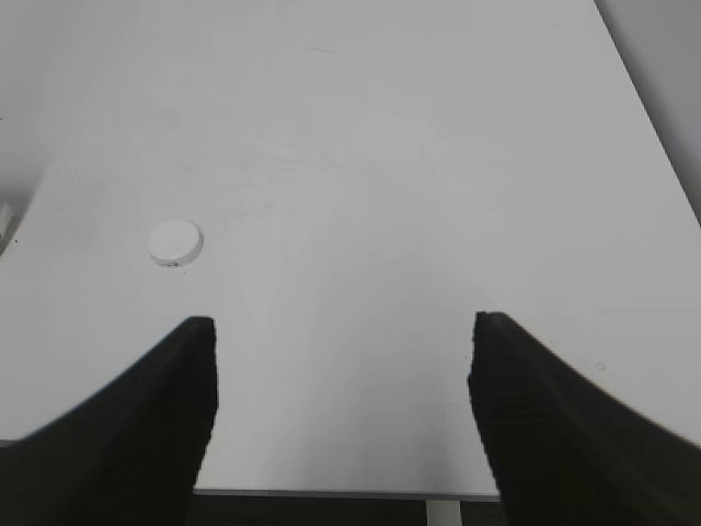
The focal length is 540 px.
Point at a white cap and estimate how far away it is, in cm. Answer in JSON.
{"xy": [176, 240], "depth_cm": 40.8}
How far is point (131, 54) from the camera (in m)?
0.550
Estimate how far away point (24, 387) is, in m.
0.344
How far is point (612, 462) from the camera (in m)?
0.067
